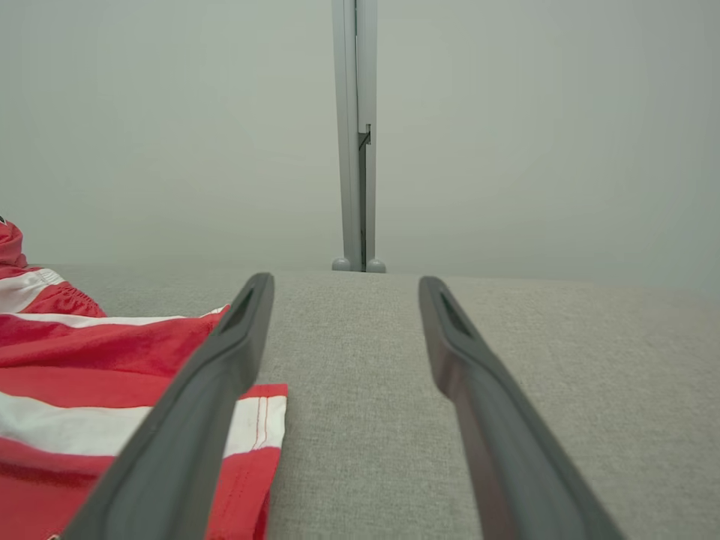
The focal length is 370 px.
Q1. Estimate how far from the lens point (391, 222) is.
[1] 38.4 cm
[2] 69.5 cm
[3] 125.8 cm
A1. [2]

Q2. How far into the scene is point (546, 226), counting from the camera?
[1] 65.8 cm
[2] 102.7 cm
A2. [1]

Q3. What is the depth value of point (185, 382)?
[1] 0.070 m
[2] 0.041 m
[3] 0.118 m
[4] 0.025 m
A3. [1]

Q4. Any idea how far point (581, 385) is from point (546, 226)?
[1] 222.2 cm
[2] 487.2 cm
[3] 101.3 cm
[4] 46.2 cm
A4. [4]

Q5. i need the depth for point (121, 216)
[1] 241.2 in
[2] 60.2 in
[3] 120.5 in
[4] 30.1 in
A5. [4]

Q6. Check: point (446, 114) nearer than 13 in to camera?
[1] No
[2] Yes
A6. [1]

